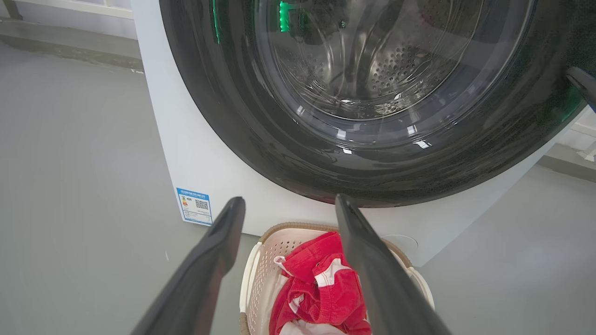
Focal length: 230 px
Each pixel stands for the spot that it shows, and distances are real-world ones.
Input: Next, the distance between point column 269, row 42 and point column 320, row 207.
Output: Roughly 30.4 cm in a straight line.
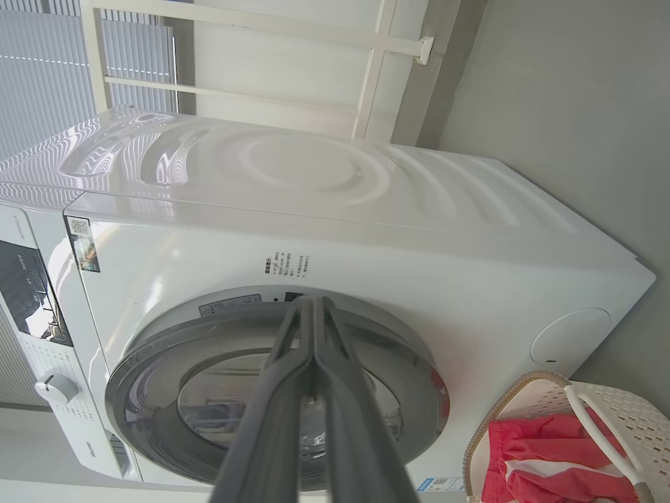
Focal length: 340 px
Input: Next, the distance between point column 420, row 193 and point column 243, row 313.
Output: Roughly 30.9 cm in a straight line.
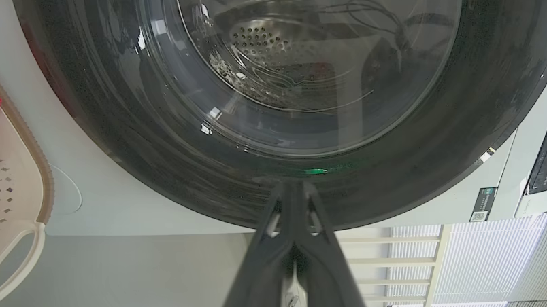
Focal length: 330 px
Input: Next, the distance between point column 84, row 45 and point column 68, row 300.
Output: Roughly 53.1 cm in a straight line.
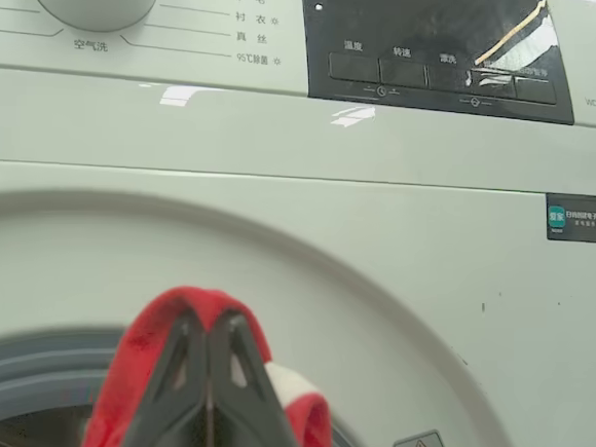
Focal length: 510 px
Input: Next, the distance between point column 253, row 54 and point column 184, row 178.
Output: Roughly 6.9 cm in a straight line.
